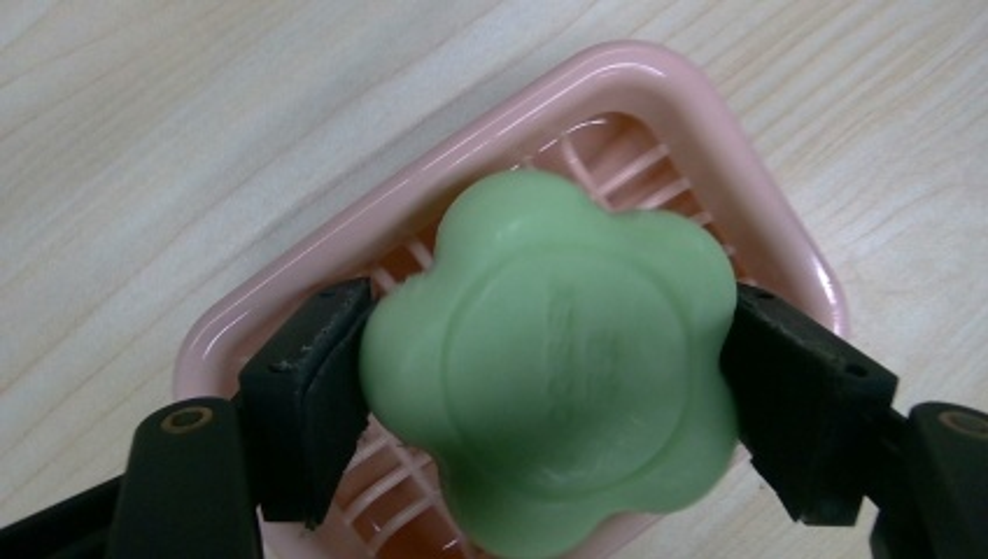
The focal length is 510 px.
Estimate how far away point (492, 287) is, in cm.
7.0
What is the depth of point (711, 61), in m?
0.131
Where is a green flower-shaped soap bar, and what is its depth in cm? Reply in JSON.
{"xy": [539, 373], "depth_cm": 7.1}
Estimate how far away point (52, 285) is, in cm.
12.5
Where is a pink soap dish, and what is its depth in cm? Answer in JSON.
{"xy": [623, 122], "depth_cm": 11.7}
